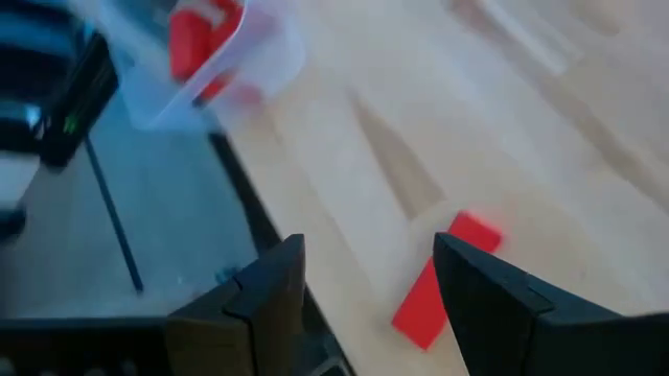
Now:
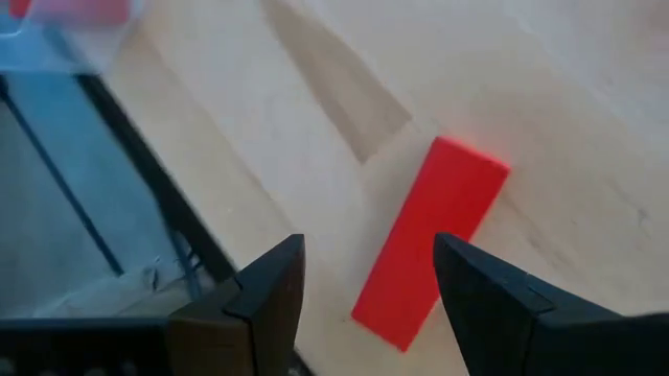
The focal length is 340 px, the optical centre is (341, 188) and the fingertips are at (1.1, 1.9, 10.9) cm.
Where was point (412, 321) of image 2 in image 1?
[434, 328]
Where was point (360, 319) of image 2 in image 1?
[396, 325]
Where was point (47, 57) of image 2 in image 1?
[190, 121]
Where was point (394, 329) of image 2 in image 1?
[421, 333]
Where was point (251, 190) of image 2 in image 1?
[327, 227]
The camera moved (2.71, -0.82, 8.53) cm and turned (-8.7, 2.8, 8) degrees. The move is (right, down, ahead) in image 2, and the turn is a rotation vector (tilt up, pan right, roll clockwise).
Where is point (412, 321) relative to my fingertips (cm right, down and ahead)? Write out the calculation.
In image 1: (434, 328)
Lens distortion: small
Without the rotation = (434, 328) rotated by (8.7, -2.8, -8) degrees = (427, 257)
Disparity in y = 257 - 321 = -64 px
Pixels from centre = 257 - 188 = 69 px
Depth = (focal length × move down - pixels from centre × move ahead) / disparity = (340 × (-0.82) - 69 × 8.53) / (-64) = (-278.8 - 588.57) / (-64) = -867.37 / (-64) = 13.6 cm
Right of the camera = (x - centre x) × depth / focal length = (412 - 341) × 13.6 / 340 = 2.8 cm
Down from the camera = (y - centre y) × depth / focal length = (321 - 188) × 13.6 / 340 = 5.3 cm
From the fingertips = (right, down, depth) - fingertips = (2.8, 5.3, 13.6) - (1.1, 1.9, 10.9) = (1.7, 3.4, 2.7) cm
Between the fingers? no
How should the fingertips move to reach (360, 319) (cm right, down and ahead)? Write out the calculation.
In image 1: (396, 325)
Lens distortion: small
Without the rotation = (396, 325) rotated by (8.7, -2.8, -8) degrees = (391, 260)
Disparity in y = 260 - 319 = -59 px
Pixels from centre = 260 - 188 = 72 px
Depth = (focal length × move down - pixels from centre × move ahead) / disparity = (340 × (-0.82) - 72 × 8.53) / (-59) = (-278.8 - 614.16) / (-59) = -892.96 / (-59) = 15.1 cm
Right of the camera = (x - centre x) × depth / focal length = (360 - 341) × 15.1 / 340 = 0.8 cm
Down from the camera = (y - centre y) × depth / focal length = (319 - 188) × 15.1 / 340 = 5.8 cm
From the fingertips = (right, down, depth) - fingertips = (0.8, 5.8, 15.1) - (1.1, 1.9, 10.9) = (-0.3, 3.9, 4.2) cm
Between the fingers? no
